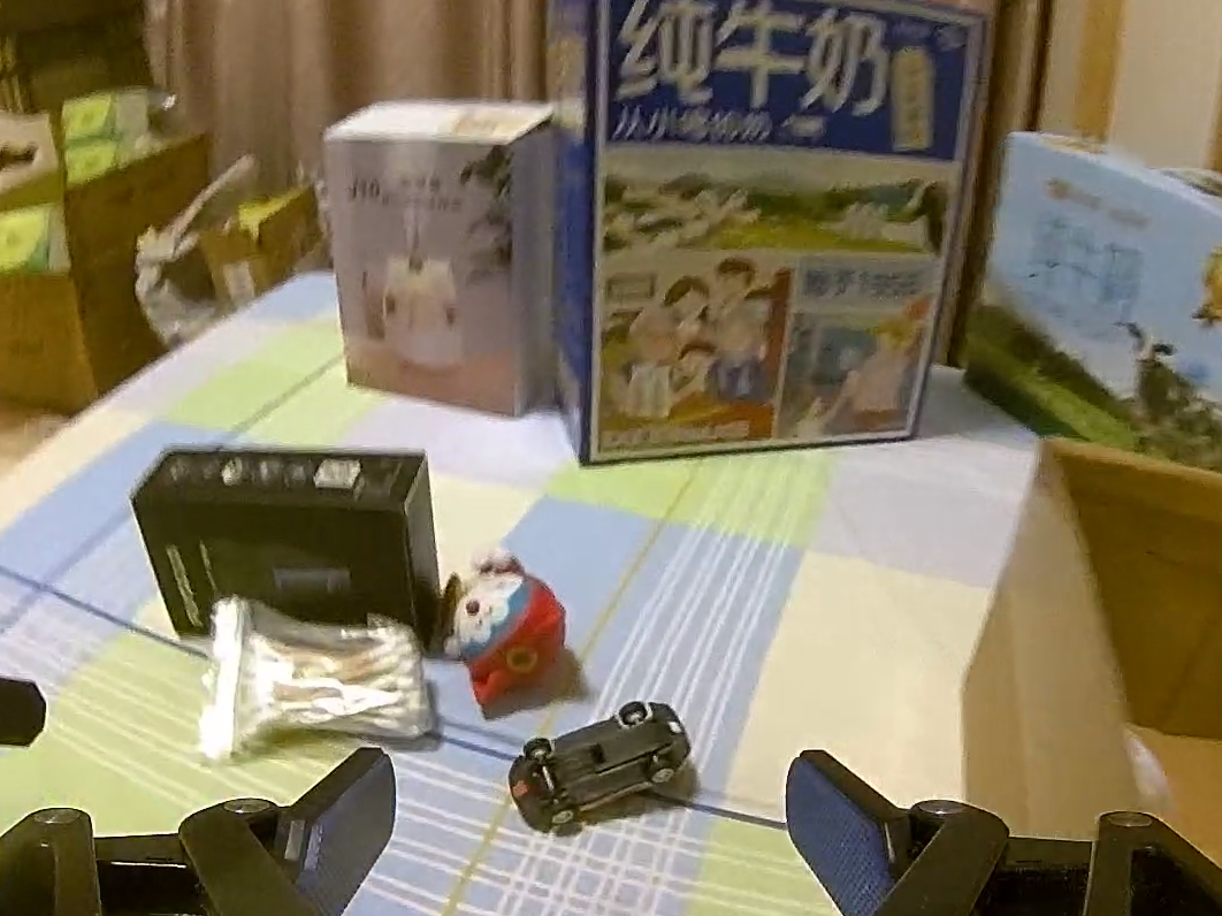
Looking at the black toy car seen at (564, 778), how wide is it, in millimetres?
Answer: 30 millimetres
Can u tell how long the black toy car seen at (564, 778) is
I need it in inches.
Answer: 2.6 inches
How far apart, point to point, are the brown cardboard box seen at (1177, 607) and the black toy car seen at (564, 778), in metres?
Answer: 0.255 metres
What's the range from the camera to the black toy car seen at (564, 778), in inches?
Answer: 11.9 inches
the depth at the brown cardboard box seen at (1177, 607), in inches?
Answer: 11.5 inches
